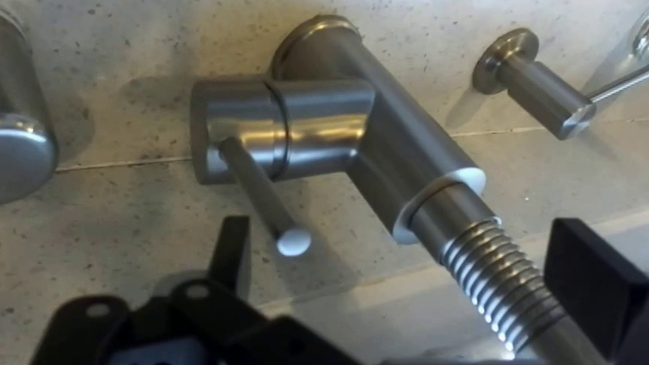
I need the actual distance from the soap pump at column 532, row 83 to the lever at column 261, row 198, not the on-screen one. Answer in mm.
259 mm
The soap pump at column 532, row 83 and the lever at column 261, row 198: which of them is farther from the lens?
The soap pump
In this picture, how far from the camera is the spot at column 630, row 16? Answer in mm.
437 mm
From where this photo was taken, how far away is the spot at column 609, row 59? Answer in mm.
470 mm
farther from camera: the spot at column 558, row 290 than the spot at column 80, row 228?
No
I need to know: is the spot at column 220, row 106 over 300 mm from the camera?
No
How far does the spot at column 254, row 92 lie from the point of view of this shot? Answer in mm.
224 mm
